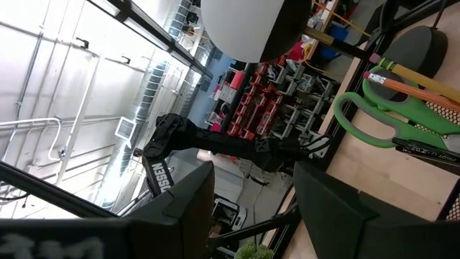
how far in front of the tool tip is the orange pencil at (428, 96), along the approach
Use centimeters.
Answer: 8.7
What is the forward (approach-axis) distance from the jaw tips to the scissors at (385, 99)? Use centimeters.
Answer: 11.9
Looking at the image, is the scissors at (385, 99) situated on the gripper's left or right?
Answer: right
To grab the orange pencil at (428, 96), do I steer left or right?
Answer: right
